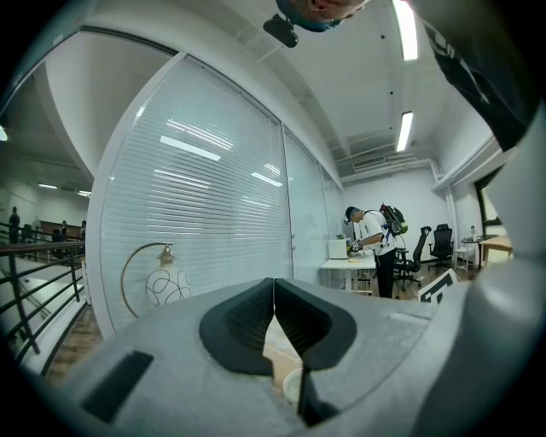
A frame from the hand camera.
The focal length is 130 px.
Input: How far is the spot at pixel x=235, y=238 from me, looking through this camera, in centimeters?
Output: 63
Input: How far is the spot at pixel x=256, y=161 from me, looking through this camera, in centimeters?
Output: 83
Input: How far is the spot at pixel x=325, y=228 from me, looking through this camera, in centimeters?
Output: 173
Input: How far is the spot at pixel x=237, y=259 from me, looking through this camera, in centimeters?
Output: 62
